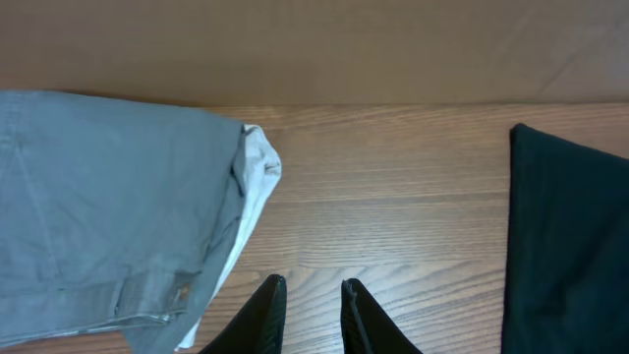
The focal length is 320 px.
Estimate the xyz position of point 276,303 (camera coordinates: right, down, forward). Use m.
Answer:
(-0.010, 0.033, 0.084)

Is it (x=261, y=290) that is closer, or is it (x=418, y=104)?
(x=261, y=290)

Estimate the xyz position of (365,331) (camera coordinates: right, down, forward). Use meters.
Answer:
(0.010, 0.031, 0.064)

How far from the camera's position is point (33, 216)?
12.08 inches

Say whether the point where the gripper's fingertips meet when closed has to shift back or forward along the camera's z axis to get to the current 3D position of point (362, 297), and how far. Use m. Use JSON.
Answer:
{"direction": "back", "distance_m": 0.018}

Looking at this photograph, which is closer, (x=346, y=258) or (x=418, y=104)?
(x=346, y=258)

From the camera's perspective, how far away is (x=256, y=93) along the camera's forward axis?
47.0 cm

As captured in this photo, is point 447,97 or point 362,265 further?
point 447,97

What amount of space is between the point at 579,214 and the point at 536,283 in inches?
5.27

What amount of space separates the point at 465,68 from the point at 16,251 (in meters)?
0.567

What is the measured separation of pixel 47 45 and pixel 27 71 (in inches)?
2.64

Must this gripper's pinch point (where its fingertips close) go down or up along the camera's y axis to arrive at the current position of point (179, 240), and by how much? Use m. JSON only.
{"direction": "down", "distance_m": 0.024}

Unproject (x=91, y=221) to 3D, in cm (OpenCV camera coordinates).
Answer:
(-22.1, 4.3, 31.3)

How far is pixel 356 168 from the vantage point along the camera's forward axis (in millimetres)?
459

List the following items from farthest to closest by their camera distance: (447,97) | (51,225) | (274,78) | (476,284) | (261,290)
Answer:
1. (447,97)
2. (274,78)
3. (476,284)
4. (51,225)
5. (261,290)

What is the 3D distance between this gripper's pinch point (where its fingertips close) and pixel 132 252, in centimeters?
27.0

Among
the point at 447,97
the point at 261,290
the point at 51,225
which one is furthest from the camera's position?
the point at 447,97

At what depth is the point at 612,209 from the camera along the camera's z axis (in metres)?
0.453

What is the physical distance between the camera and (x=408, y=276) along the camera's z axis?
0.393 meters

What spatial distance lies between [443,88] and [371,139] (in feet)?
0.447

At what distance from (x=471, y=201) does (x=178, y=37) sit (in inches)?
17.03

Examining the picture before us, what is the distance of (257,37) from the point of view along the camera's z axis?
377 millimetres

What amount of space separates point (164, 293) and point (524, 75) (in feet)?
1.814

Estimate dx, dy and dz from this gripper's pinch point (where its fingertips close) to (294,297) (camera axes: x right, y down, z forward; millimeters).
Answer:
(-24, 106, 278)

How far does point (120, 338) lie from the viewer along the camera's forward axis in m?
0.342

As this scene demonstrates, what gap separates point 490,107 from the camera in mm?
530

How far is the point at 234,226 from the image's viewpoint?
35.2 cm
